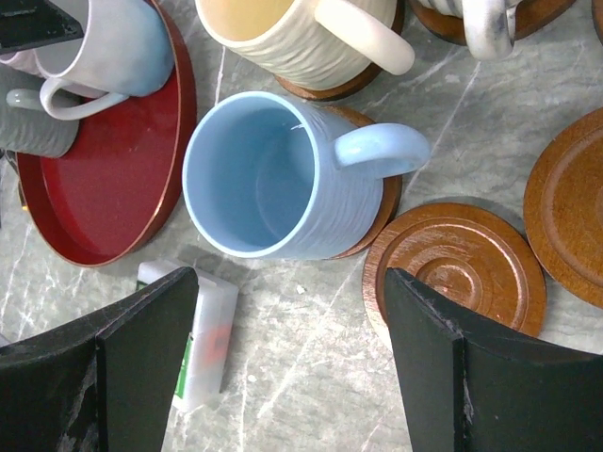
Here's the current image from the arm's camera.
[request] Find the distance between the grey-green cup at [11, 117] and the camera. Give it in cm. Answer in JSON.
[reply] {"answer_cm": 41.2}
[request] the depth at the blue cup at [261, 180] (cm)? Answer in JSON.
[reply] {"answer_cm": 30.3}
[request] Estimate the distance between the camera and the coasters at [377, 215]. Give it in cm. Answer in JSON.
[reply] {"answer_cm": 27.1}
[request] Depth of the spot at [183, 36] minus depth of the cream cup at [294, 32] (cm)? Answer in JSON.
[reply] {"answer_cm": 16.8}
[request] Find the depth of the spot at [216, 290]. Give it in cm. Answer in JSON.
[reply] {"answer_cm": 33.2}
